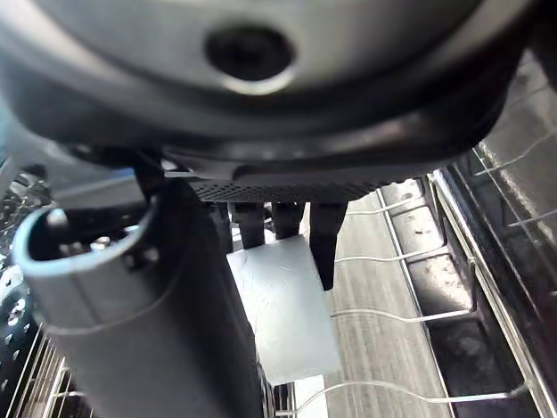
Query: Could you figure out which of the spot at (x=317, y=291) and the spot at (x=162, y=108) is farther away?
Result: The spot at (x=317, y=291)
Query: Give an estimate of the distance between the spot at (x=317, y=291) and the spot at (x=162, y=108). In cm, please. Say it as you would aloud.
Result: Eleven centimetres
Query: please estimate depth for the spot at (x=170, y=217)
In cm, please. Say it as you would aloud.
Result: Five centimetres
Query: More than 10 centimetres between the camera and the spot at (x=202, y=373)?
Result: No
